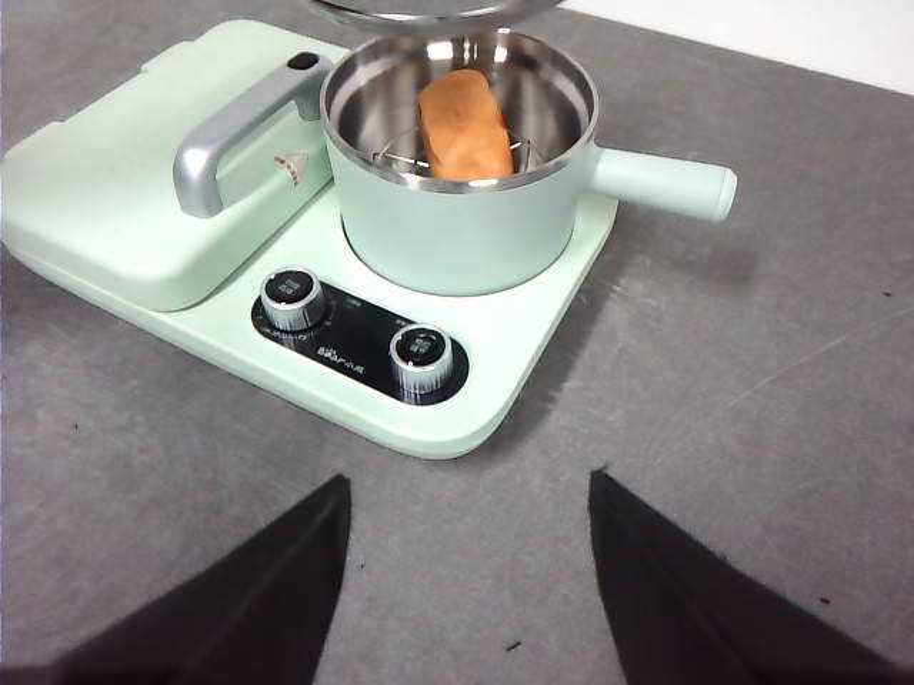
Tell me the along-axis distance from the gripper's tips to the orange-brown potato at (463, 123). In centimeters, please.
27.3 centimeters

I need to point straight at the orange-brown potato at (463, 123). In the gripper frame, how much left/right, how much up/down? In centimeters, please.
0.3 centimeters left, then 5.5 centimeters up

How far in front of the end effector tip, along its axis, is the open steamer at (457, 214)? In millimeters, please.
231 millimeters

